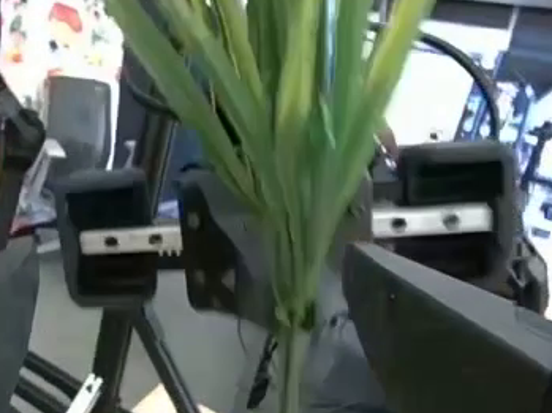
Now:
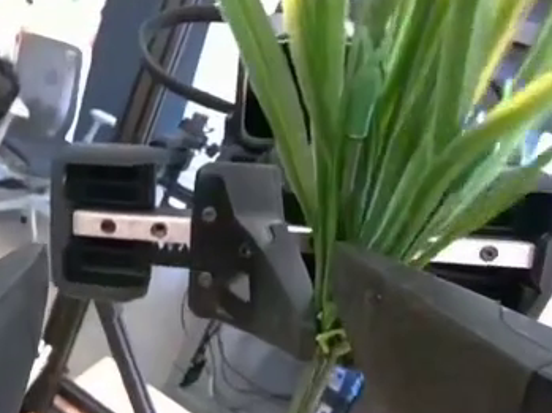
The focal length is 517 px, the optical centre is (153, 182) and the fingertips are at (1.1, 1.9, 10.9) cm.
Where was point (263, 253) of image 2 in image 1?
[236, 246]
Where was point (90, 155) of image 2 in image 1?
[87, 183]
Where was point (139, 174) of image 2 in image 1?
[134, 194]
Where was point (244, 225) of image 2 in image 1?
[220, 225]
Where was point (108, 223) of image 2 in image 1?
[111, 240]
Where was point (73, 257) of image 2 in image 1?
[85, 273]
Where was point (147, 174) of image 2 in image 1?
[140, 193]
